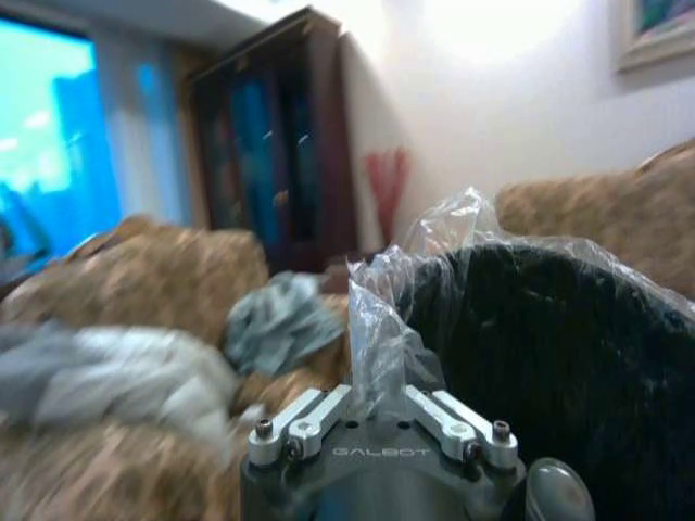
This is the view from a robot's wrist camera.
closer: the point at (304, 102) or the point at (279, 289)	the point at (279, 289)
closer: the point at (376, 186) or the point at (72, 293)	the point at (72, 293)
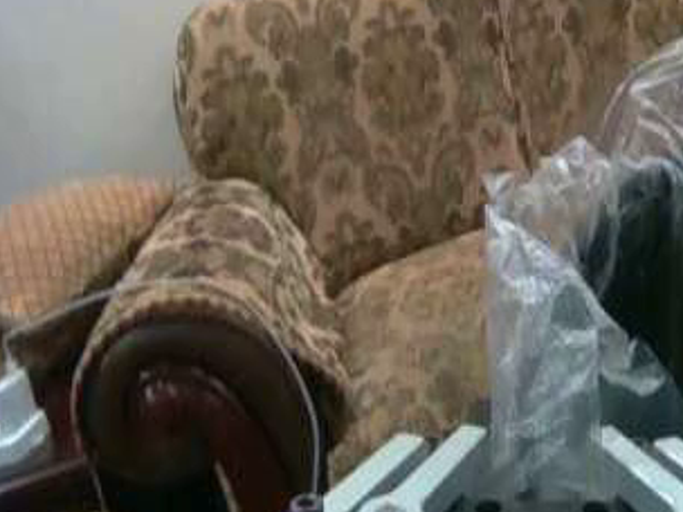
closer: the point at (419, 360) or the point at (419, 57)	the point at (419, 360)
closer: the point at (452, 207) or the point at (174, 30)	the point at (452, 207)
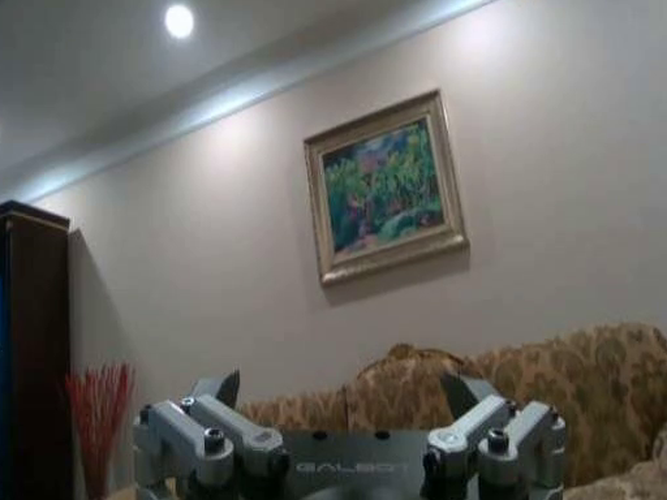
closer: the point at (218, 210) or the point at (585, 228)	the point at (585, 228)
